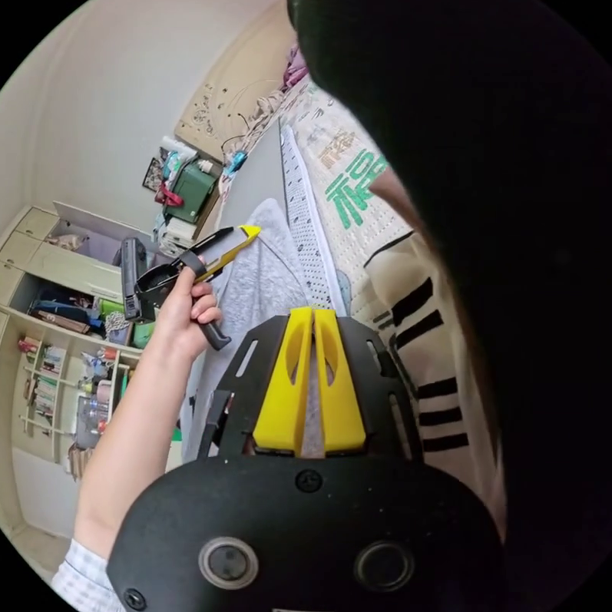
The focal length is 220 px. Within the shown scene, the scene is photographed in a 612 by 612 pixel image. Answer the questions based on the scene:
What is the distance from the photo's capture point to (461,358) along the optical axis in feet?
0.37

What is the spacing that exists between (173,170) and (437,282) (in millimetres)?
2569

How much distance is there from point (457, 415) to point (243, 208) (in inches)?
34.29

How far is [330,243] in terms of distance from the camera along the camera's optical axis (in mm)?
312

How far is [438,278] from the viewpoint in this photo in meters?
0.14

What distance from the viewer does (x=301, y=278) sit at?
0.33 metres

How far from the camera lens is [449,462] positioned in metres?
0.12

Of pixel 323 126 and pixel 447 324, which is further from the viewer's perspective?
pixel 323 126

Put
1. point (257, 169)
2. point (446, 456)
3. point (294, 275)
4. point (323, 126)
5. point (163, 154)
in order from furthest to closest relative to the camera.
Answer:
point (163, 154) → point (257, 169) → point (323, 126) → point (294, 275) → point (446, 456)

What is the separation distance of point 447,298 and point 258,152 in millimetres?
1343

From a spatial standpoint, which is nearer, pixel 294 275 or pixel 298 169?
pixel 294 275

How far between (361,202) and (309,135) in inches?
16.95

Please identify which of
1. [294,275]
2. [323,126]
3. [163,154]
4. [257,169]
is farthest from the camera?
[163,154]

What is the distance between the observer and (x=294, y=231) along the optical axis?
39.0 cm

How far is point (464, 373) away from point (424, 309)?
6.1 centimetres

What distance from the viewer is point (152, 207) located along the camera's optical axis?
2349 millimetres

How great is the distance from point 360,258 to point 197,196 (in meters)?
2.46

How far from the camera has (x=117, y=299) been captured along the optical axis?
2202 mm

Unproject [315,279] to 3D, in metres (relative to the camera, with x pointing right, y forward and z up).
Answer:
(0.014, 0.300, 0.036)

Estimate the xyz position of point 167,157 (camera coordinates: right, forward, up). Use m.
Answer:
(-1.573, 1.821, 1.678)

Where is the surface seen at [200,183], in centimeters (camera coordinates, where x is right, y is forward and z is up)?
(-112.1, 193.2, 128.9)

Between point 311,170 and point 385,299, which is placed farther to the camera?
point 311,170

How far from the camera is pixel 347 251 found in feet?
0.93
